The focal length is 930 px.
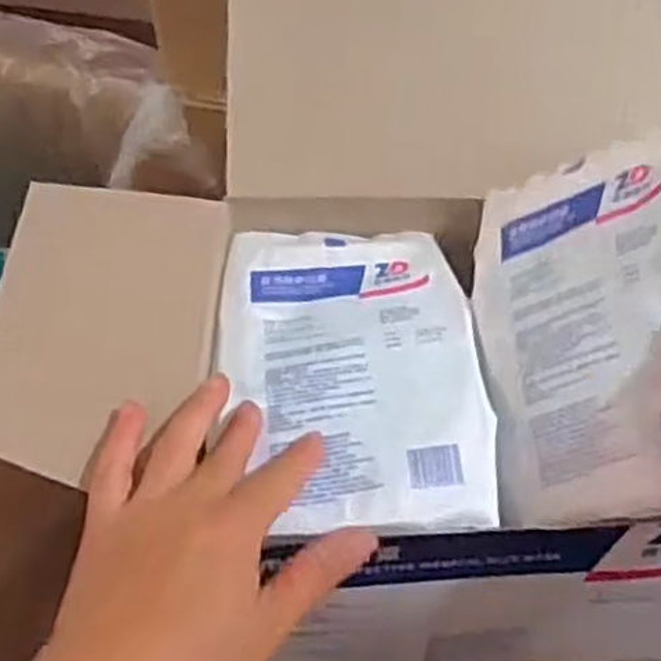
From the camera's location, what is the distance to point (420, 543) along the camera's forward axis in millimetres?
416

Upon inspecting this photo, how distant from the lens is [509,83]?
532 millimetres

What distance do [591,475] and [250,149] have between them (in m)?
0.25

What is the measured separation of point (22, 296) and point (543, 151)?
0.30 meters

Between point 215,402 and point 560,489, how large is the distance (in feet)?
0.52

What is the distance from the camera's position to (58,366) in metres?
0.45

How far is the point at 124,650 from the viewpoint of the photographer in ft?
1.07

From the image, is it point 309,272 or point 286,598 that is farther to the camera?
point 309,272

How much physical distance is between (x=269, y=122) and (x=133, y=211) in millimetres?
89

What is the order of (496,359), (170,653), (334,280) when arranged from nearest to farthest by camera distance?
(170,653)
(496,359)
(334,280)

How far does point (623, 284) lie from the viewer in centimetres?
41.0

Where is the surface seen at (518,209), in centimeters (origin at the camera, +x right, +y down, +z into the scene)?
(9.9, -6.4, 48.2)

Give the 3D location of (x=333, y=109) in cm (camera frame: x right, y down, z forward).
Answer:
(0.2, -12.6, 52.7)

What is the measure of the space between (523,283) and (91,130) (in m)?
0.53

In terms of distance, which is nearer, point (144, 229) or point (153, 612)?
point (153, 612)

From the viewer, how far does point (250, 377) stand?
1.506 ft

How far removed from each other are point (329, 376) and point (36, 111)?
0.54 metres

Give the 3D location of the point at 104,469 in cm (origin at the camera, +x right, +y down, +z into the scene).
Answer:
(-9.2, 5.7, 39.3)

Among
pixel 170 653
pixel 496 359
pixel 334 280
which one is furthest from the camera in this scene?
pixel 334 280

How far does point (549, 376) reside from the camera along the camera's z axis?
0.42 metres

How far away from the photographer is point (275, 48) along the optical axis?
1.680 feet

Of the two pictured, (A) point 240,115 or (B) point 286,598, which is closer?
(B) point 286,598

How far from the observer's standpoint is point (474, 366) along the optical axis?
1.484 ft
